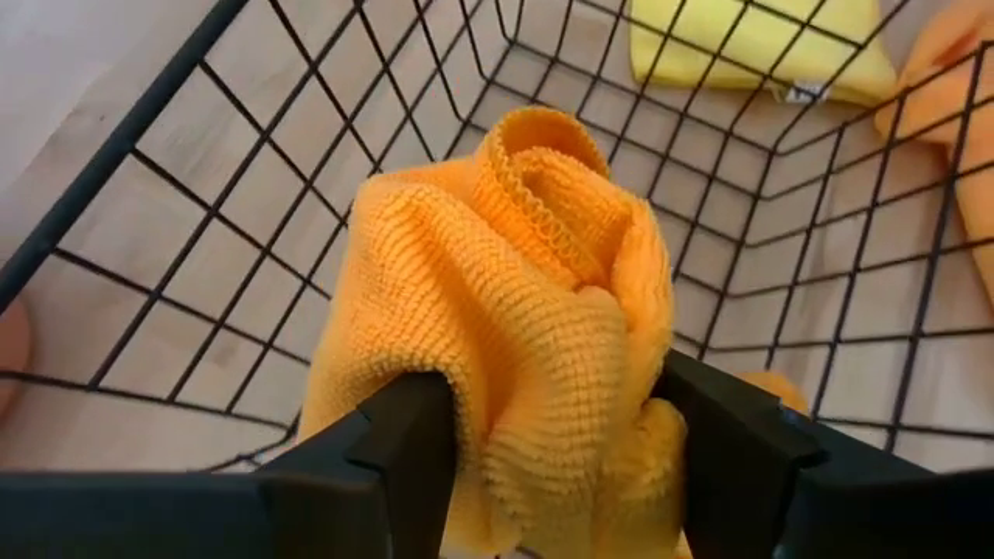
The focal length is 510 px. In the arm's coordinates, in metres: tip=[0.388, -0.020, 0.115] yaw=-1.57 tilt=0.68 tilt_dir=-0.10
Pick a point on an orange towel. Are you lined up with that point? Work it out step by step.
Orange towel: at (528, 311)
Going straight down, the gripper lands at: (547, 373)
Gap right in the image ≈ -0.008 m
Gap up in the image ≈ 0.005 m
Image right, in the arm's axes = (cos(yaw), sin(yaw)) = (cos(-1.57), sin(-1.57)) = (0.001, -1.000)
Image up, in the arm's axes = (-sin(yaw), cos(yaw)) = (1.000, 0.001)
Move = gap right × image right + gap up × image up = -0.008 × (0.001, -1.000) + 0.005 × (1.000, 0.001) = (0.005, 0.008) m
Goal = tip + move = (0.388, -0.020) + (0.005, 0.008) = (0.393, -0.012) m
Length of the move = √(0.005² + 0.008²) = 0.009 m
Lined up (within 0.02 m)? 0.009 < 0.02, so yes
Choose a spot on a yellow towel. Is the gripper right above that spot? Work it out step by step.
Yellow towel: at (763, 38)
Going straight down, the gripper lands at: (547, 373)
Gap right in the image ≈ 0.139 m
Gap up in the image ≈ 0.196 m
Image right, in the arm's axes = (cos(yaw), sin(yaw)) = (cos(-1.57), sin(-1.57)) = (0.001, -1.000)
Image up, in the arm's axes = (-sin(yaw), cos(yaw)) = (1.000, 0.001)
Move = gap right × image right + gap up × image up = 0.139 × (0.001, -1.000) + 0.196 × (1.000, 0.001) = (0.196, -0.139) m
Goal = tip + move = (0.388, -0.020) + (0.196, -0.139) = (0.584, -0.159) m
Length of the move = √(0.196² + (-0.139)²) = 0.240 m
Lined up (within 0.02 m)? 0.240 ≥ 0.02, so no
